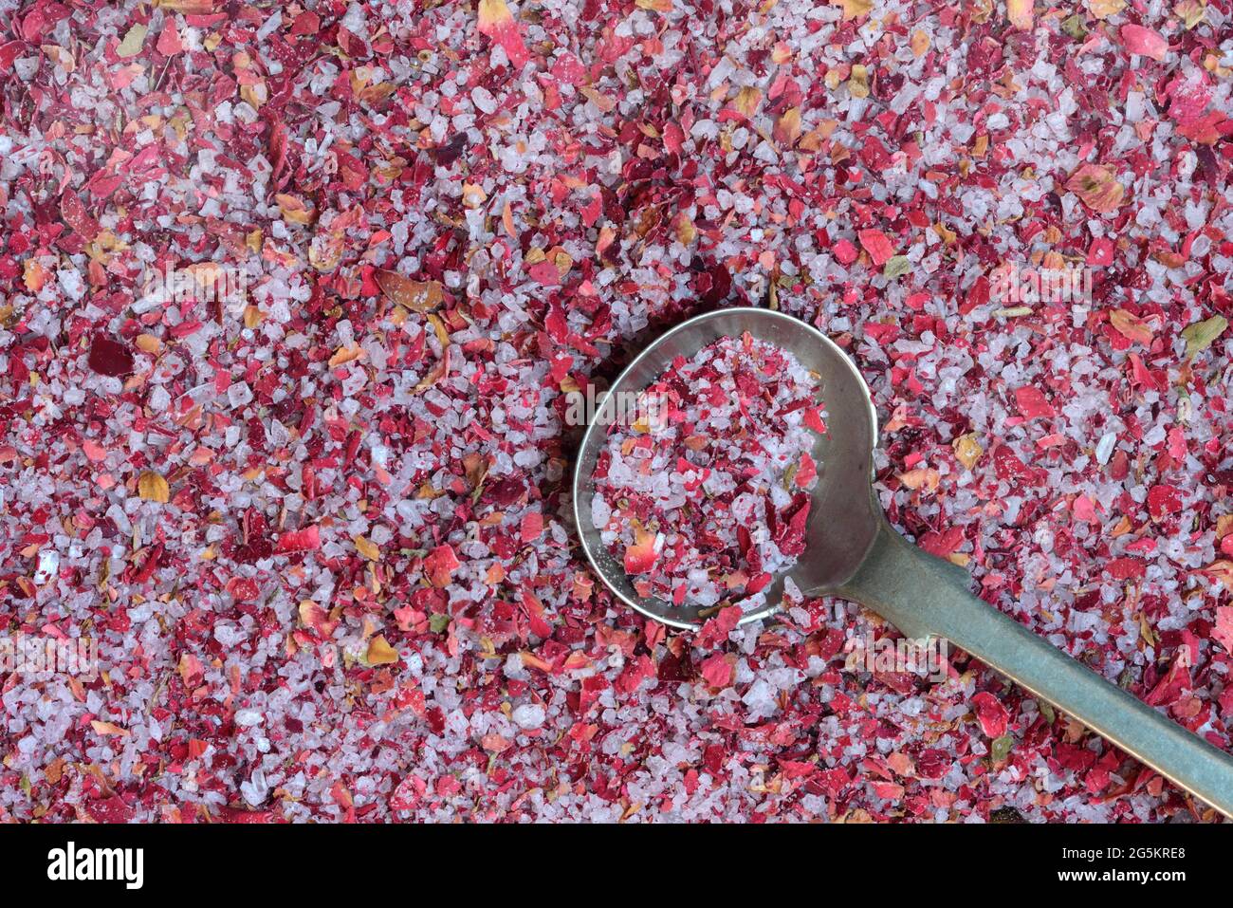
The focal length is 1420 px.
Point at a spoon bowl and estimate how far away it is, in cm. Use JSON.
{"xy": [827, 453], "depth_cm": 18.0}
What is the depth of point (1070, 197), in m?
0.186
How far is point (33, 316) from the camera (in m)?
0.183
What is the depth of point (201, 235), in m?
0.184
